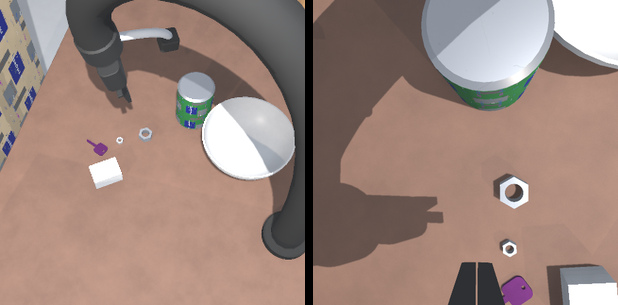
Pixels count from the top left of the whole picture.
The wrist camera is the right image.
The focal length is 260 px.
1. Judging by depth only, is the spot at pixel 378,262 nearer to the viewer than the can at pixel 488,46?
no
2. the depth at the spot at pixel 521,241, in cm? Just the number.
25.4
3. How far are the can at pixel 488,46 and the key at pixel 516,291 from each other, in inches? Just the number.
8.9
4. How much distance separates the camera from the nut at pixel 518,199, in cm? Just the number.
24.3
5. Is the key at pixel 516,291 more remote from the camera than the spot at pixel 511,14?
yes
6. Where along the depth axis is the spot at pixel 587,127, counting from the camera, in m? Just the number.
0.242
